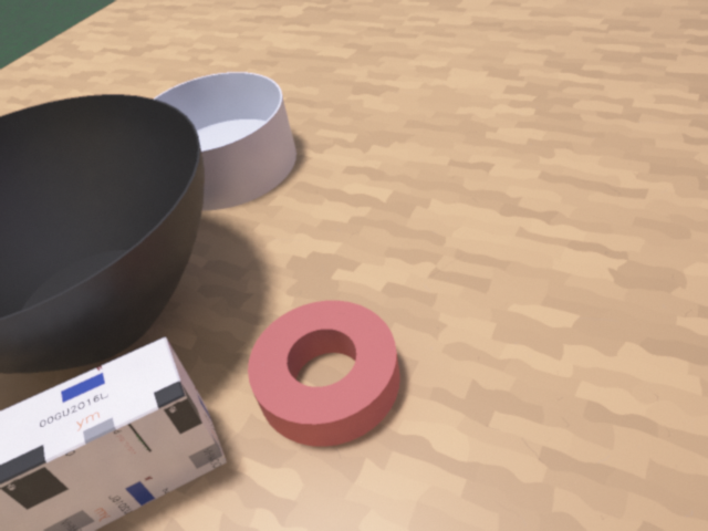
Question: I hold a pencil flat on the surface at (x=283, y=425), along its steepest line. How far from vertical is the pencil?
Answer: 0°

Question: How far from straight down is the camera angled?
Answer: 46°

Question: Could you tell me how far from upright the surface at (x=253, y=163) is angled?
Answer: 0°

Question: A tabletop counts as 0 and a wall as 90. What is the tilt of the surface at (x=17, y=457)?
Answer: 0°

